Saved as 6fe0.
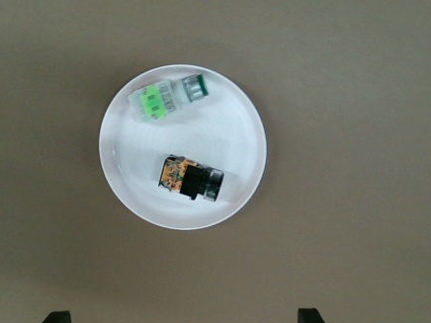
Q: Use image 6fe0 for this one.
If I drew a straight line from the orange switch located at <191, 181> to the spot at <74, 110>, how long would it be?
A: approx. 15.6cm
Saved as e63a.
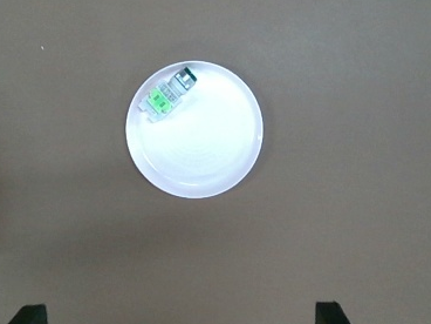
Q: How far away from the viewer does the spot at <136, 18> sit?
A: approx. 60.5cm
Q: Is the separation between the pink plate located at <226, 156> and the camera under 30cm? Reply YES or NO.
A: NO
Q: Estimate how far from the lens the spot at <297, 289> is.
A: approx. 65.5cm
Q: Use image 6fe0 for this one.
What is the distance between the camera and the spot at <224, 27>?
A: approx. 40.5cm
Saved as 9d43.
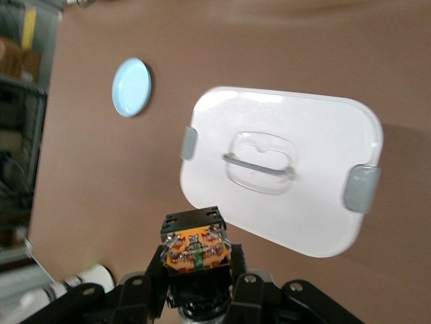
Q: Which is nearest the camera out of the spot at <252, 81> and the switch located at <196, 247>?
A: the switch located at <196, 247>
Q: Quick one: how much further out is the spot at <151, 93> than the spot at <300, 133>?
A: approx. 41.7cm
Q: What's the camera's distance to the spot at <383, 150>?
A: approx. 46.7cm
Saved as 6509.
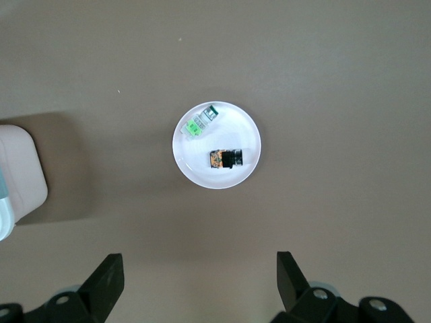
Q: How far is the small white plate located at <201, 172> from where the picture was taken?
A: approx. 57.2cm
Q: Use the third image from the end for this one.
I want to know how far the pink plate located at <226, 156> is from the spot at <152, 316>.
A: approx. 25.7cm
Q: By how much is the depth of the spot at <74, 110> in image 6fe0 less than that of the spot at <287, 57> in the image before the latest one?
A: 13.8cm
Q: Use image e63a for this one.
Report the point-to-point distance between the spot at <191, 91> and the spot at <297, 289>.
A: approx. 31.8cm
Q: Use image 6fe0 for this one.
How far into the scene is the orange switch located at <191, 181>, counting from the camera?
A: approx. 41.5cm
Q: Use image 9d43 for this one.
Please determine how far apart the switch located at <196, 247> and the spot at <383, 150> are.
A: approx. 46.2cm
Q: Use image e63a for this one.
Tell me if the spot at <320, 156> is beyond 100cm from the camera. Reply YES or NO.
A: NO
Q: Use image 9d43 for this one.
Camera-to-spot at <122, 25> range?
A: approx. 91.6cm
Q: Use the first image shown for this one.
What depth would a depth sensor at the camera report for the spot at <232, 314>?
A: approx. 47.8cm
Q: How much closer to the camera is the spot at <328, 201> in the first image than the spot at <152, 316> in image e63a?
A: 22.5cm
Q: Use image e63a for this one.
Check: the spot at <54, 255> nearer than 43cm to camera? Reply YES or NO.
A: NO
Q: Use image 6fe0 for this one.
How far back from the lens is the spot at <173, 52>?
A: approx. 41.3cm
